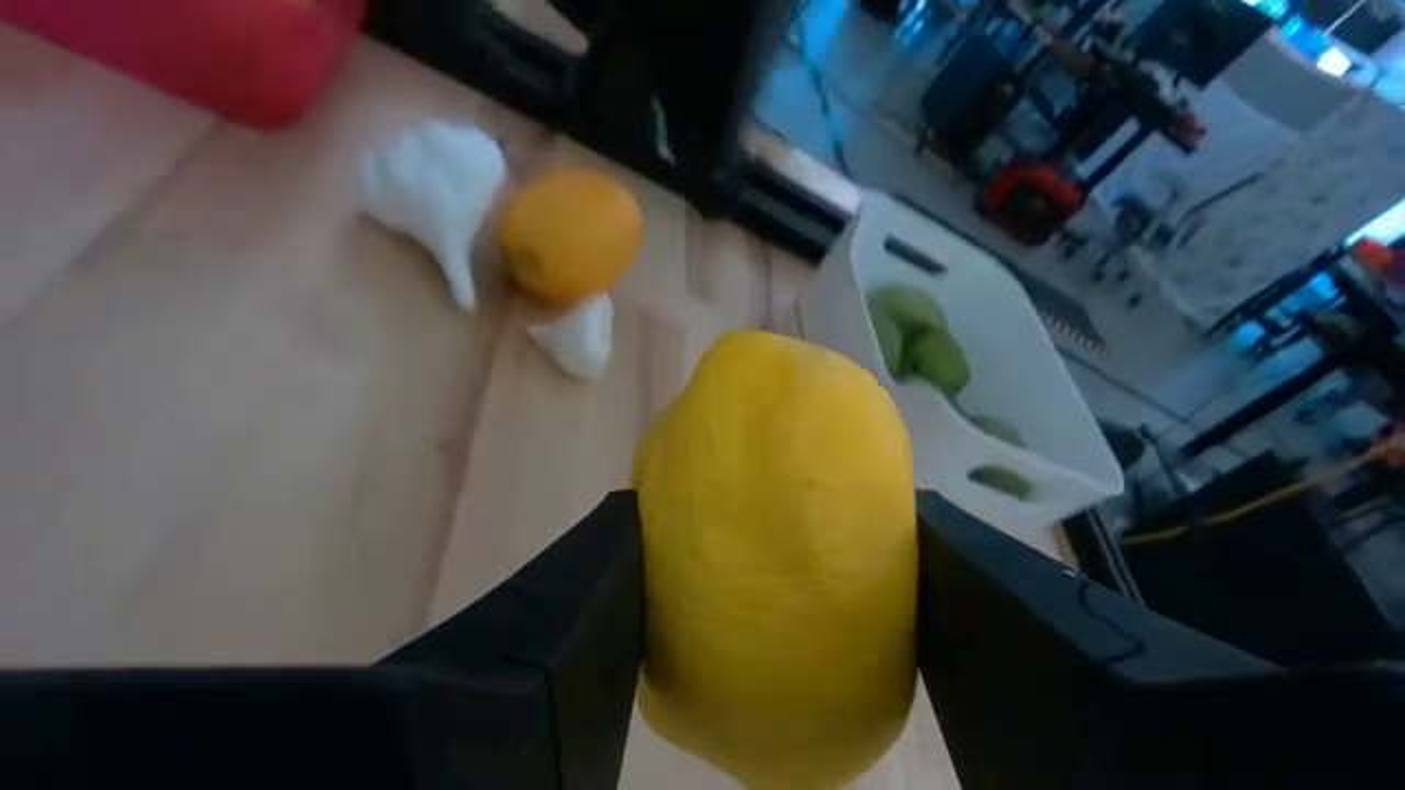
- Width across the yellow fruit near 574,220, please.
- 6.7 cm
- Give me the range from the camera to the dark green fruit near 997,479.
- 35.0 cm
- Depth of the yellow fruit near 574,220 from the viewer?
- 31.4 cm
